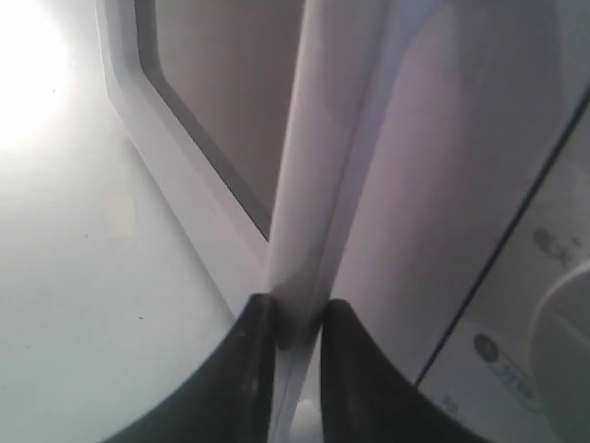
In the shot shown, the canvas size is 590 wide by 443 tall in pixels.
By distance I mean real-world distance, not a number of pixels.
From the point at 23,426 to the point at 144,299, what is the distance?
8.0 centimetres

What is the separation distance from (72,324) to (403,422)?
0.231 m

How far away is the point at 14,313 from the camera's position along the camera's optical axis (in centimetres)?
25.9

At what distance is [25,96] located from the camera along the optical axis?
1.291 feet

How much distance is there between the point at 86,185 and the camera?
0.330 m

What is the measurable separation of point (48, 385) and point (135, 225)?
10.9 centimetres

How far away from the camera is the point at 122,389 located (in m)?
0.235

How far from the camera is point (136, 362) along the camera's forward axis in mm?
246

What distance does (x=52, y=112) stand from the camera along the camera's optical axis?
383 millimetres

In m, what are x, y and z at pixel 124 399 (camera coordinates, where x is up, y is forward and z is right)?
(-0.083, 0.231, -0.080)

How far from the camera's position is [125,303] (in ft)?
0.886

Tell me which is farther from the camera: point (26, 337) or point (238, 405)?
point (26, 337)

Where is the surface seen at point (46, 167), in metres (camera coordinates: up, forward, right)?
(0.037, 0.337, -0.172)

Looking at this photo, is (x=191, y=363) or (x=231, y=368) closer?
(x=231, y=368)

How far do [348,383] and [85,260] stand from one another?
0.244 meters

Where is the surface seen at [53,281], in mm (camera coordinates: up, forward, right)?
(-33, 275, -135)

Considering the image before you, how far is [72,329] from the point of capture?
256 millimetres

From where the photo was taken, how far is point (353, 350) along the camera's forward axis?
0.295 ft

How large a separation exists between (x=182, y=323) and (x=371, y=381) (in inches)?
7.84

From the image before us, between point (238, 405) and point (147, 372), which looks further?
point (147, 372)

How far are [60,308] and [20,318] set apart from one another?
0.019 meters
